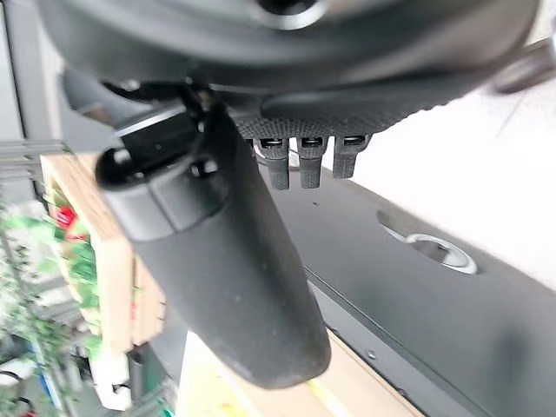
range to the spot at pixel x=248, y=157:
2.6 inches
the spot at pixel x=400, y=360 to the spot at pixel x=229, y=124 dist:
13.5 inches
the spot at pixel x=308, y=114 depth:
2.7 inches
